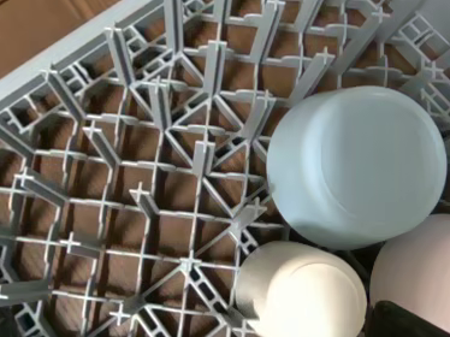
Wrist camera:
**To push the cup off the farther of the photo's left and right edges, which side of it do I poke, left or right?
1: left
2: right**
2

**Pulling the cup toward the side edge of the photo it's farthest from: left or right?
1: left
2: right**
1

